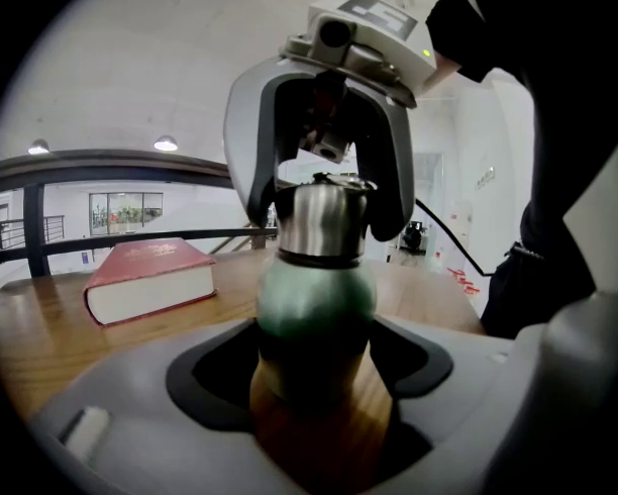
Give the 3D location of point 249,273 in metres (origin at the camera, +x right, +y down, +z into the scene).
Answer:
(-0.123, 0.054, 0.303)

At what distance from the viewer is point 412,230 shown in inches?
180.28

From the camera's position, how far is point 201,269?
181 mm

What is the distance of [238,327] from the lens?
3.37 inches

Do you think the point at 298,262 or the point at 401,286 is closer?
the point at 298,262

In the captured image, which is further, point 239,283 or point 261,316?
point 239,283

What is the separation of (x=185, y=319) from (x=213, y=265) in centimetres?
20.9

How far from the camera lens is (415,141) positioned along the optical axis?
2141 mm

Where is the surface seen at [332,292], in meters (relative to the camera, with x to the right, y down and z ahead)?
(0.012, 0.023, 0.076)

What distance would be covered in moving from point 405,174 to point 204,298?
0.850ft

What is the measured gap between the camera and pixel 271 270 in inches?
3.53

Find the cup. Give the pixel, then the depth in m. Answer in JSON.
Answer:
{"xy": [315, 291], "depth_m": 0.076}

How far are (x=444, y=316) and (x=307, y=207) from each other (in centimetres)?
25.3

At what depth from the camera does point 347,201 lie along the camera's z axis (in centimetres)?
7.2

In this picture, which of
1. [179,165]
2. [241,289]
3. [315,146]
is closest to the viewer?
[315,146]

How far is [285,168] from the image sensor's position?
12.036 feet

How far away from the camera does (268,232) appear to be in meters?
0.676

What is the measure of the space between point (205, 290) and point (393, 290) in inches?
12.40
